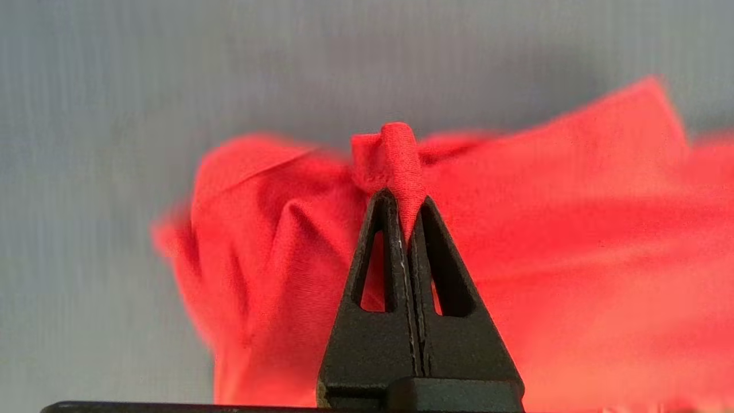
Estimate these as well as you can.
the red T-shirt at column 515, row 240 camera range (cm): 16
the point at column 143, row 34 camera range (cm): 15
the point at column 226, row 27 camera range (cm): 15
